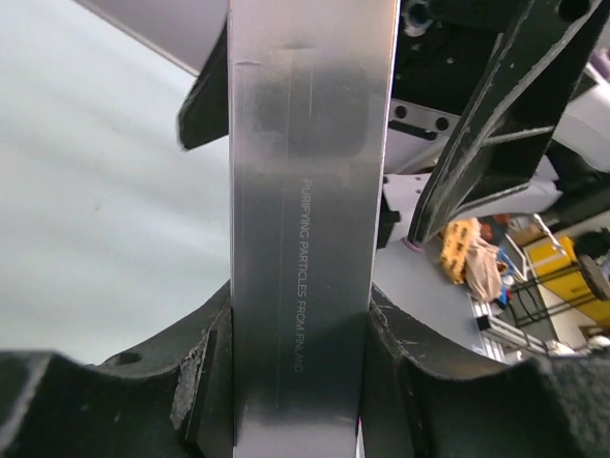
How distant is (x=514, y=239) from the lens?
158.21 inches

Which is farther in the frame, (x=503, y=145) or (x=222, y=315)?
(x=503, y=145)

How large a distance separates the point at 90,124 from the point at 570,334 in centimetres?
432.2

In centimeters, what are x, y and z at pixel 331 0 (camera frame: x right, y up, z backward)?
(0.6, 5.1, -9.1)

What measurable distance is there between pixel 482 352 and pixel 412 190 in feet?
1.544

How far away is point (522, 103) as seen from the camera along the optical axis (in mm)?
151

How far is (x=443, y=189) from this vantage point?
0.131 meters

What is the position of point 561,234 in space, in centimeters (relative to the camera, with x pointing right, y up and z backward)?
(252.3, -5.6, -394.7)

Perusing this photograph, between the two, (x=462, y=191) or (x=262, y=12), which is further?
(x=462, y=191)

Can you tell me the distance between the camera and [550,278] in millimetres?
3351

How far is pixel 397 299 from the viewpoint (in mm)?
646

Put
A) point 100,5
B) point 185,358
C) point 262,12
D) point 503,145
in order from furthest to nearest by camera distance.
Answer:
point 100,5 → point 503,145 → point 262,12 → point 185,358

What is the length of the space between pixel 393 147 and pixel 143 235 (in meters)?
0.536

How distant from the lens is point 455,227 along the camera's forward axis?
0.815 m

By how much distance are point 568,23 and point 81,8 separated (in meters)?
0.545

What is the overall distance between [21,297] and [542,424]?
0.361 metres

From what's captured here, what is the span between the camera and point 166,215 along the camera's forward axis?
1.408 ft

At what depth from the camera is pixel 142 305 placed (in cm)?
36.5

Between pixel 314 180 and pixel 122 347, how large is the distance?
303 millimetres

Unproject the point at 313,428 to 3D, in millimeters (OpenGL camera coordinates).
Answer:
(2, -58, -116)

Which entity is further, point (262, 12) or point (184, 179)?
point (184, 179)

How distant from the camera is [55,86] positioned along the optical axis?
1.349 ft

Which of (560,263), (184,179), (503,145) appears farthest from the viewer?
(560,263)
